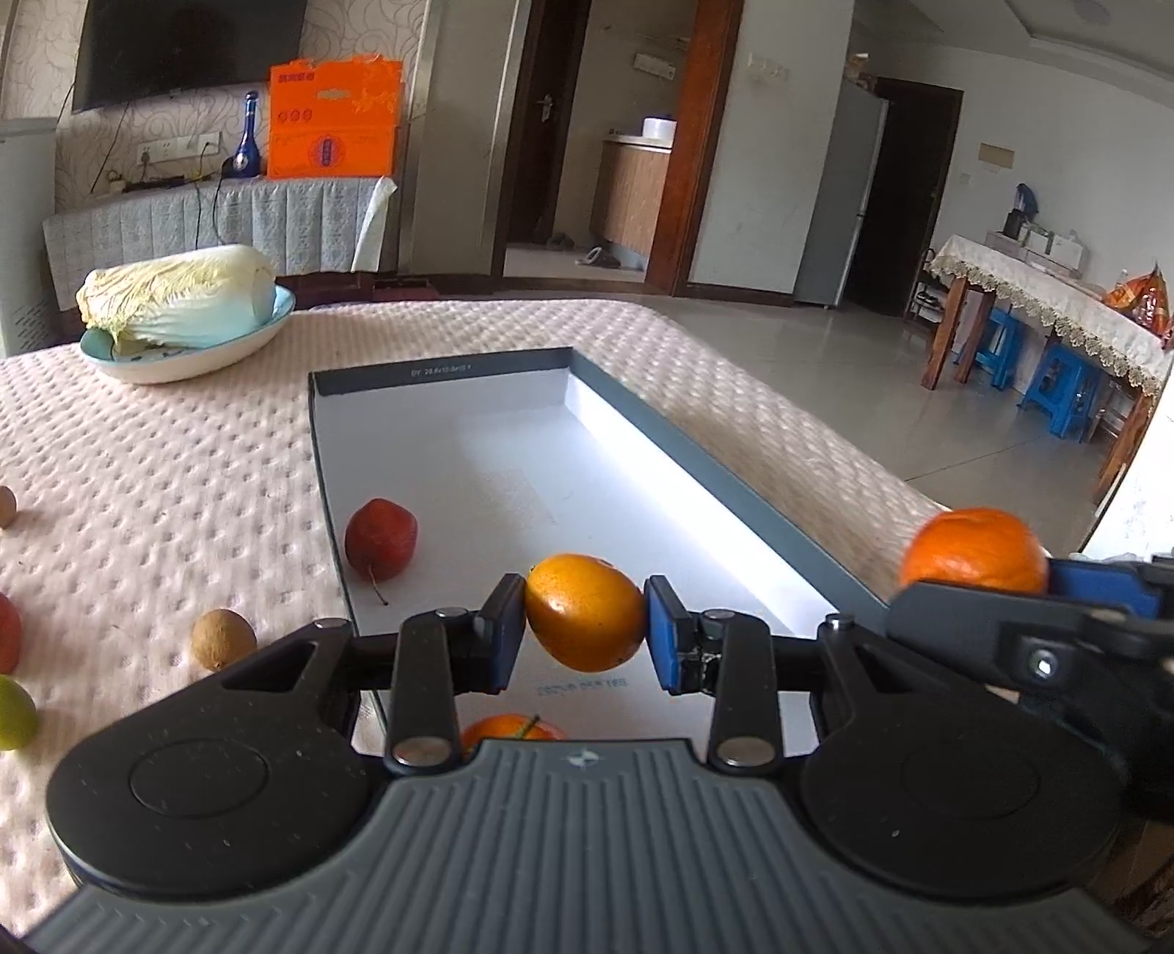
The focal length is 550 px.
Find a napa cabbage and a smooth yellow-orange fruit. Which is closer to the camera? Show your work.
Napa cabbage: at (176, 297), depth ≈ 32.3 cm
Smooth yellow-orange fruit: at (587, 613), depth ≈ 13.4 cm
Comparison: 13.4 < 32.3
Answer: smooth yellow-orange fruit
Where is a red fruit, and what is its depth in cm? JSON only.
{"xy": [380, 539], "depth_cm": 20.3}
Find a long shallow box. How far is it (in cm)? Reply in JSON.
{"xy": [705, 470], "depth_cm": 26.1}
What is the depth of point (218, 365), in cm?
33.5
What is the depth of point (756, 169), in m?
2.447
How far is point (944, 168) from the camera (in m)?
3.002
